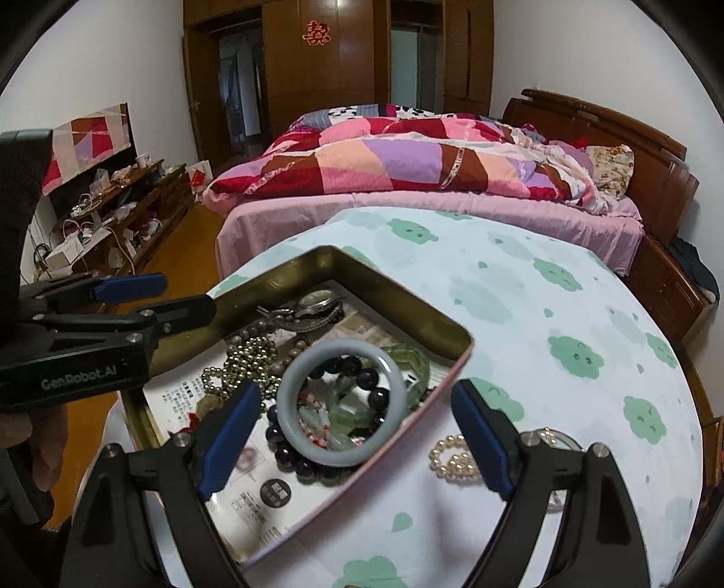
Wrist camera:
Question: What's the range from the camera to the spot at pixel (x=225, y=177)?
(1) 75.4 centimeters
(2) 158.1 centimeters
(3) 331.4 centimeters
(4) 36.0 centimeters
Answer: (1)

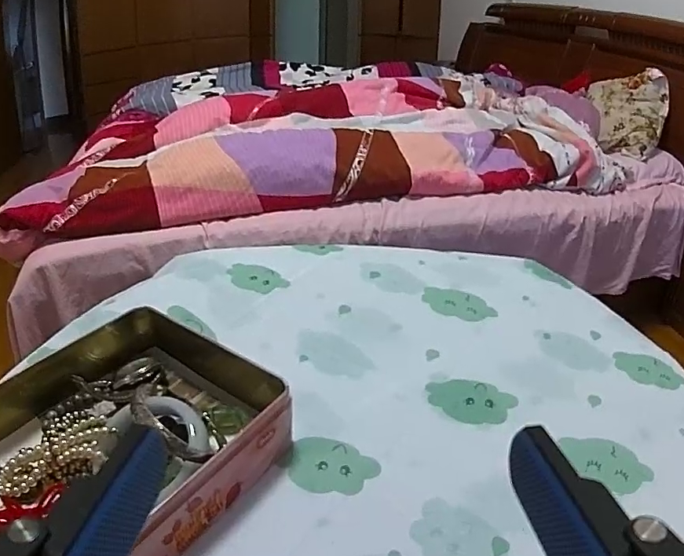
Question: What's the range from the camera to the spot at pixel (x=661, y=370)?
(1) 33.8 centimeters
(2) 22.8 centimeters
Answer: (1)

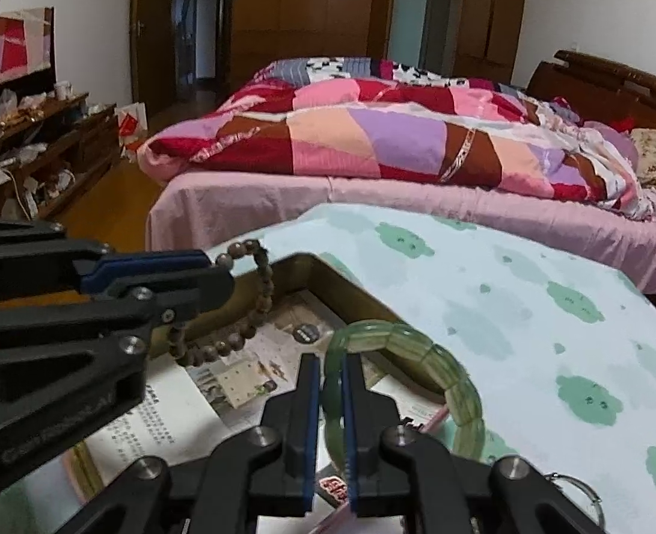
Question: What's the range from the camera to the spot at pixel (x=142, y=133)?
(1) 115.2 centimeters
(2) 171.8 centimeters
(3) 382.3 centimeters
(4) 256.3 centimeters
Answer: (4)

